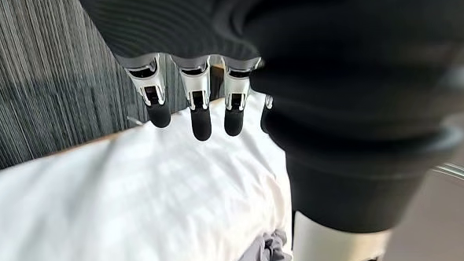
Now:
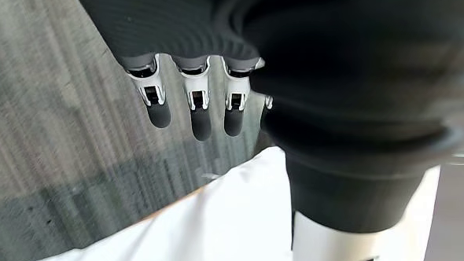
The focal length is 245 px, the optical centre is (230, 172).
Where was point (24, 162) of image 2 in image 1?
out of view
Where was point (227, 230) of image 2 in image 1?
[129, 182]
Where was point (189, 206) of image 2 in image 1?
[98, 151]
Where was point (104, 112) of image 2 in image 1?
[17, 14]
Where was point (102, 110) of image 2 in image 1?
[15, 11]
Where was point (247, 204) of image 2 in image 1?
[157, 160]
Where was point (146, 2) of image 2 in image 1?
on the gripper
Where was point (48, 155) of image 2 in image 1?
out of view
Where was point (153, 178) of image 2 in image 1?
[76, 104]
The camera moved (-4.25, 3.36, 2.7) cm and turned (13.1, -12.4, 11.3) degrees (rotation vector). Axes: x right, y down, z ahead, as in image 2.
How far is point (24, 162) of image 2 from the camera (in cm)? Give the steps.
In image 1: out of view, so can't triangulate
Depth by eye ≈ 50.1 cm
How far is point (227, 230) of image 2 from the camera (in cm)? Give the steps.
In image 1: (129, 182)
Lens distortion: small
With the camera's turn undone = (129, 182) rotated by (-13.1, 12.4, -11.3) degrees = (193, 252)
Disparity in x = 193 - 227 = -34 px
Pixels from centre = 193 - 230 = -37 px
Depth = (focal length * move right - pixels from centre * move ahead) / disparity = (245 * (-4.25) - (-37) * 2.7) / (-34) = (-1041.25 - (-99.9)) / (-34) = -941.35 / (-34) = 27.7 cm
